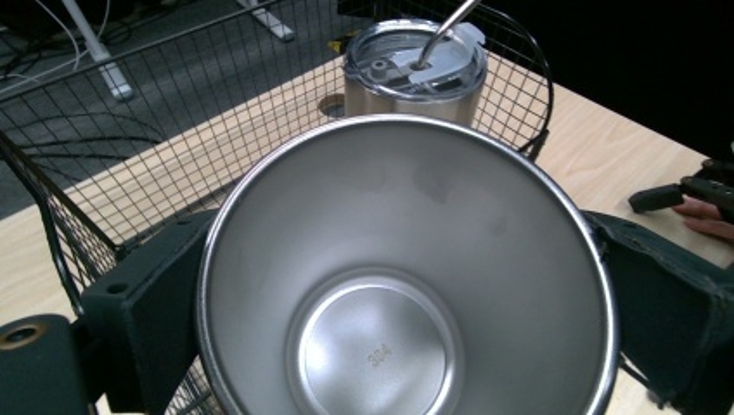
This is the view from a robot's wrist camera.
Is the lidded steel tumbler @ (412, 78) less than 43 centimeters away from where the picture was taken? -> Yes.
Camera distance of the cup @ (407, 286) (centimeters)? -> ~11.6 centimeters.
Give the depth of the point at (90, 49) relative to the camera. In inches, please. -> ~61.3 inches.
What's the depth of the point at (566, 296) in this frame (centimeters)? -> ~8.3 centimeters.
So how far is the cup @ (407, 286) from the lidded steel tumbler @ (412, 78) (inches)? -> ~5.7 inches.
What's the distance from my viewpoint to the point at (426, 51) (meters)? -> ~0.223 meters.
